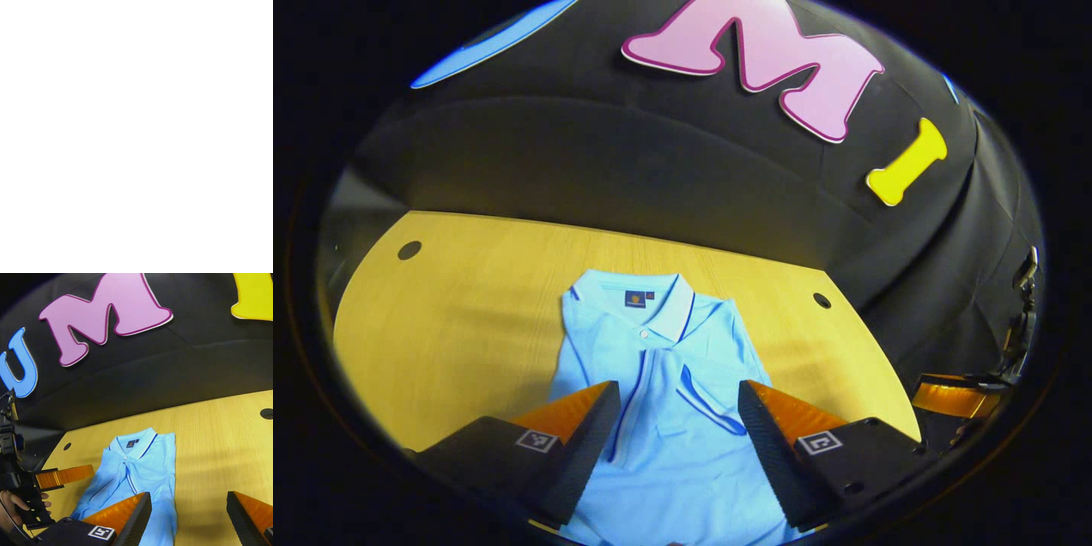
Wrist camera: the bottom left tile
For this image, determine the depth of the point at (236, 525). Report lengths in millimetres.
Answer:
Somewhere near 66 mm.
Camera distance of the tabletop located at (268, 413)? Report lengths in millimetres.
Answer:
Around 312 mm.
Which is closer: the point at (225, 492), the point at (173, 444)?
Answer:
The point at (225, 492) is in front.
depth check: the point at (167, 312) vs the point at (177, 527), which is farther
Answer:
That's the point at (167, 312).
Can you estimate how far the tabletop located at (268, 413) is from the point at (236, 525)? Report lengths in millimetres.
Answer:
~394 mm
How far does the camera sit from the point at (223, 451)? Report lengths in millimetres.
Answer:
293 mm.
Say the depth of the point at (126, 470). Report lengths in millimetres.
Answer:
375 mm from the camera.
In three-dimensional space, how far apart are the point at (223, 451) and the point at (126, 470)? Report lengths in millimetres.
Answer:
Roughly 251 mm in a straight line.
